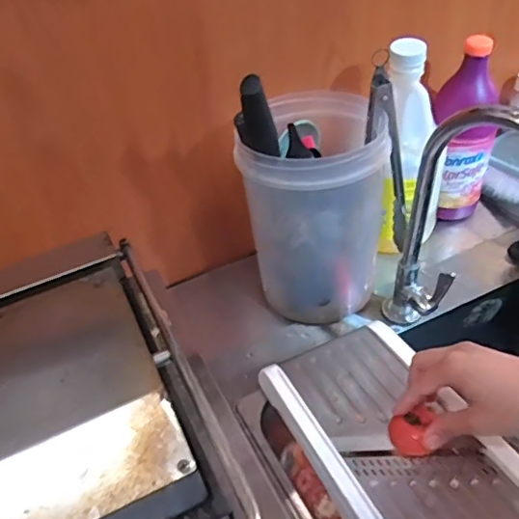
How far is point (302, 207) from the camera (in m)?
0.567
